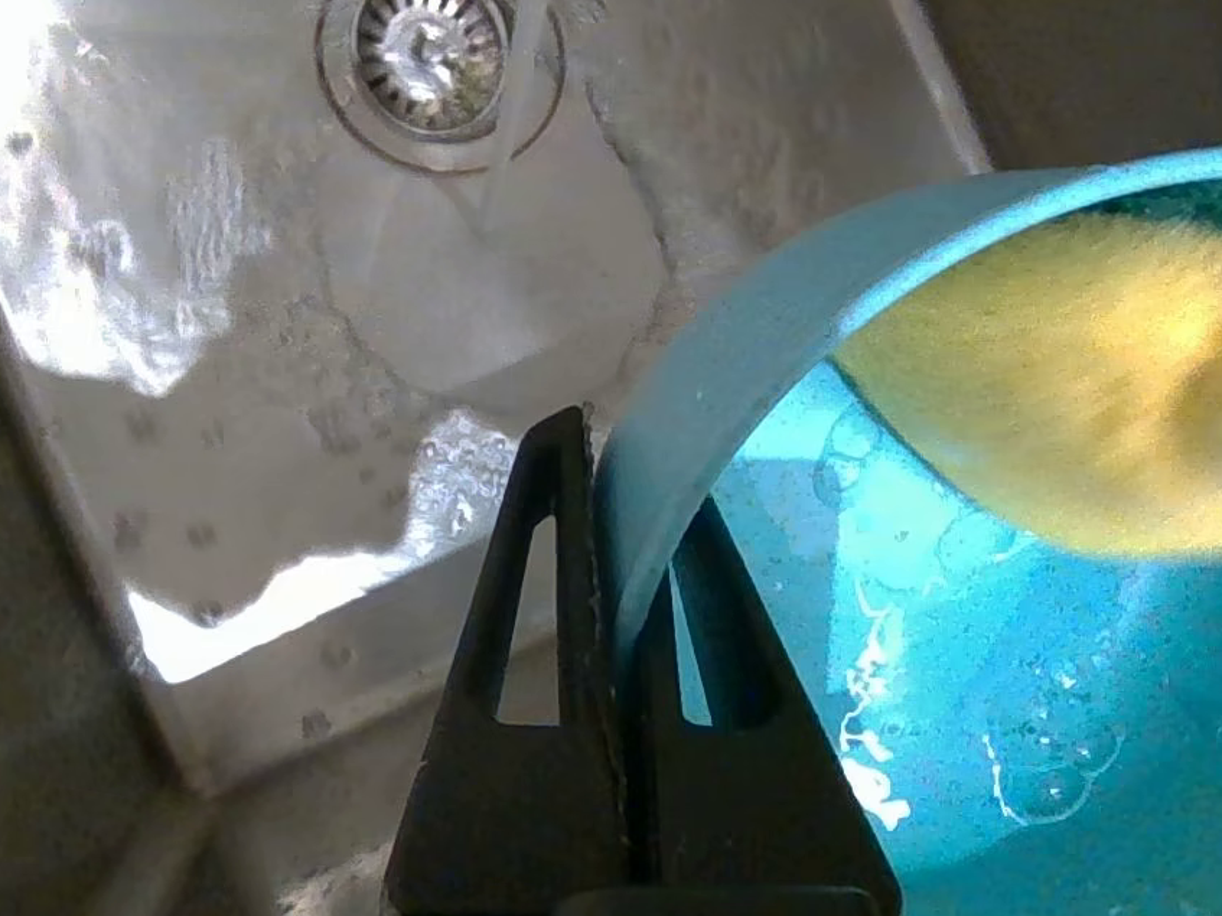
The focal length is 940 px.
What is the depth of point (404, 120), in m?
0.441
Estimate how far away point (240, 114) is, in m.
0.426
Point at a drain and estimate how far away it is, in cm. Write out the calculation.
Pixel: (433, 35)
Opposite edges: (358, 52), (505, 52)
Apparent size = 505 - 358 = 147 px
Real size ≈ 7.1 cm
Depth = focal length × real size / apparent size = 940 × 7.1 / 147 = 45.4 cm
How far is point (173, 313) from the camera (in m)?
0.414
